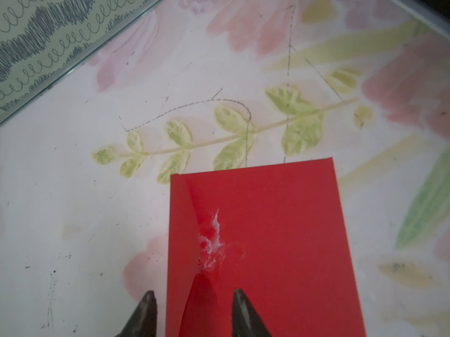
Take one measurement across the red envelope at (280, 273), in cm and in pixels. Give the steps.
Actual size: about 11.0 cm
Edges: (167, 286), (352, 266)
Size in the image = sqrt((352 - 167)^2 + (286 - 266)^2) = 186 px
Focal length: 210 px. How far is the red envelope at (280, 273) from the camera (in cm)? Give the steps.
Depth = focal length * actual size / size in the image = 210 * 11.0 / 186 = 12.4 cm
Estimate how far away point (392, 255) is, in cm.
11.3
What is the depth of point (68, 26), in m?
0.276
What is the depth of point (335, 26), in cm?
15.7
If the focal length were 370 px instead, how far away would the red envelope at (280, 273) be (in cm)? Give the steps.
Depth = focal length * actual size / size in the image = 370 * 11.0 / 186 = 21.9 cm
